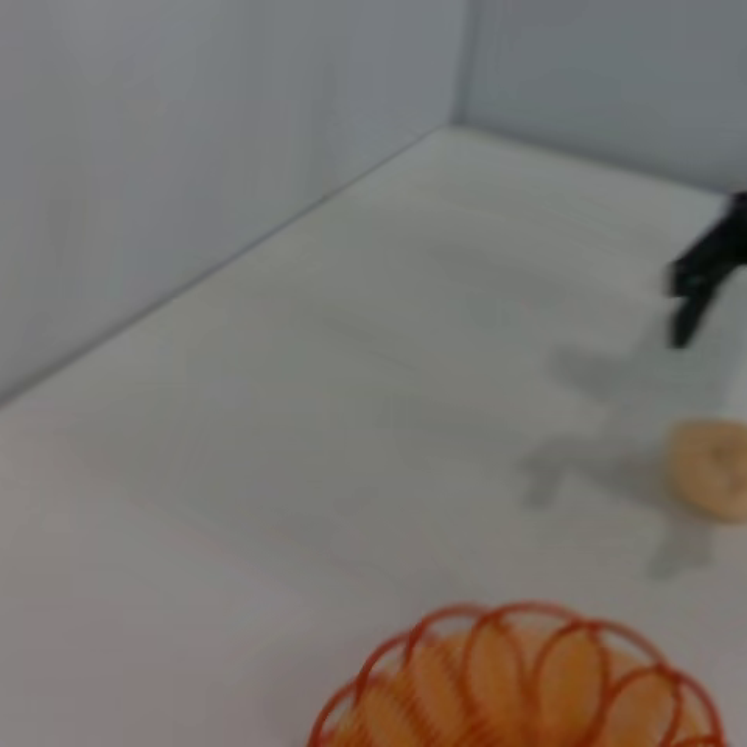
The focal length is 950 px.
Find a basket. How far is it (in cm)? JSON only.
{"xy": [522, 687], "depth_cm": 39.3}
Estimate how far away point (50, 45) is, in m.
0.460
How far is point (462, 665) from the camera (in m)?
0.401
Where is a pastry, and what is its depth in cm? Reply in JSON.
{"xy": [732, 467], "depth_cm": 50.1}
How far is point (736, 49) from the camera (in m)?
0.810
